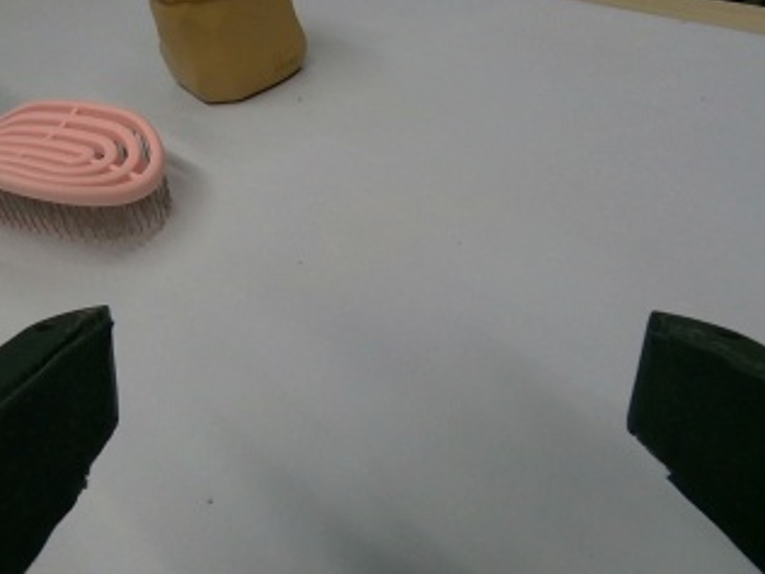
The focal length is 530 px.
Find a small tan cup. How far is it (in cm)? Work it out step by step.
Pixel: (231, 35)
Endpoints: (160, 47), (303, 47)
Size in the image = 303 - 160 = 143 px
Actual size ~ 8.1 cm
Depth = focal length * actual size / size in the image = 530 * 8.1 / 143 = 30.0 cm
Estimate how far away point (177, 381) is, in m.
0.185
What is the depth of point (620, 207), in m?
0.214
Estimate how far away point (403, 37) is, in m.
0.335
